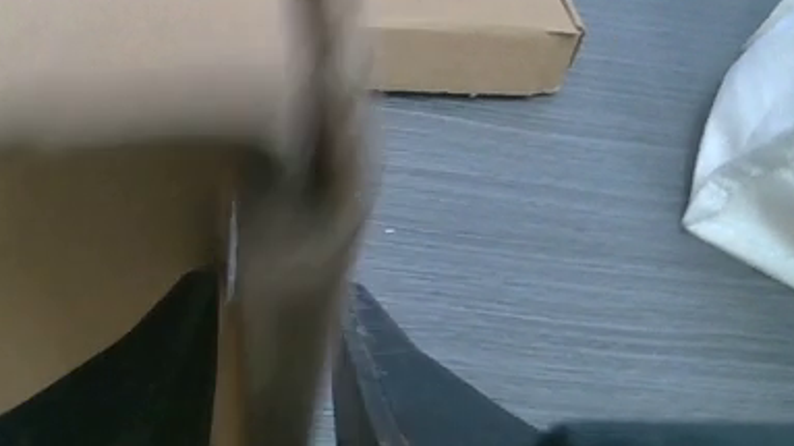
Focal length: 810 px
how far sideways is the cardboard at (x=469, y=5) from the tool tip Right by 3.2 in.
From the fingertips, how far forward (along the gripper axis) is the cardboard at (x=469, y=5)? Around 8.1 in.
